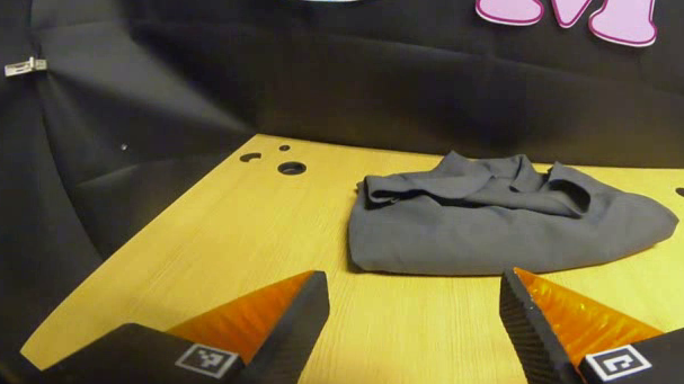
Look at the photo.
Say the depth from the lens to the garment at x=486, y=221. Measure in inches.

About 17.0 in

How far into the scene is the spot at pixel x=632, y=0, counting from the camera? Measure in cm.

About 38.1 cm

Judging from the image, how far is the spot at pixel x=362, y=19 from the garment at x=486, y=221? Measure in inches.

About 16.5 in

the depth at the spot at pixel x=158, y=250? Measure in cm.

About 44.4 cm

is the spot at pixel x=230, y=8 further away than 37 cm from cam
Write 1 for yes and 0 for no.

1

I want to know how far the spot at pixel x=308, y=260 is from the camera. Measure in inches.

About 17.9 in

